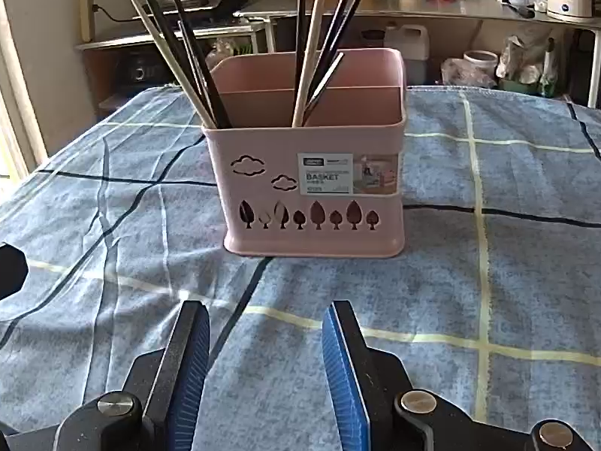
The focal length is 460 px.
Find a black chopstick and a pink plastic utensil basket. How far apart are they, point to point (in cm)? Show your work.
Black chopstick: at (212, 96), depth: about 34.5 cm
Pink plastic utensil basket: at (321, 188), depth: about 33.6 cm
Gap across the image: about 10.7 cm
Depth gap = 34.5 - 33.6 = 0.9 cm
Total distance = sqrt(gap across the image^2 + depth gap^2) = sqrt(10.7^2 + 0.9^2) = 10.7 cm
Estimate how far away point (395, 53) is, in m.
0.35
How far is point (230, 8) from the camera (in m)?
1.51
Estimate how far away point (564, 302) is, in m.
0.27
